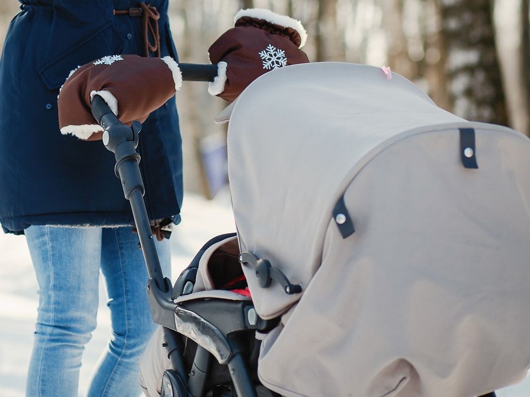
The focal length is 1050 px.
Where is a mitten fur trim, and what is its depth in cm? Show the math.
Position in the image: (275, 21)
Edges: (240, 9), (307, 32)
Size in pixels = √((307 - 240)² + (32 - 9)²) = 71 px
Physical size ≈ 14.0 cm
Depth = focal length · physical size / size in pixels = 1050 · 14.0 / 71 = 207.0 cm
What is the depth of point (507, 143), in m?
1.60
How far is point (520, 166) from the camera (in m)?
1.61
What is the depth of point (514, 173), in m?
1.61
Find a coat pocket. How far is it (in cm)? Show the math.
Position in the image: (79, 52)
Edges: (40, 74), (118, 31)
Size in pixels = √((118 - 40)² + (74 - 31)²) = 89 px
Physical size ≈ 17.2 cm
Depth = focal length · physical size / size in pixels = 1050 · 17.2 / 89 = 202.9 cm
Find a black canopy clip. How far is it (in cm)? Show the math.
Position in the image: (343, 219)
Edges: (338, 200), (348, 236)
Size in pixels = √((348 - 338)² + (236 - 200)²) = 37 px
Physical size ≈ 5.4 cm
Depth = focal length · physical size / size in pixels = 1050 · 5.4 / 37 = 153.2 cm
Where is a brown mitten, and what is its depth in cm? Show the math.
Position in the image: (117, 90)
Edges: (58, 111), (179, 68)
Size in pixels = √((179 - 58)² + (111 - 68)²) = 128 px
Physical size ≈ 22.7 cm
Depth = focal length · physical size / size in pixels = 1050 · 22.7 / 128 = 186.2 cm
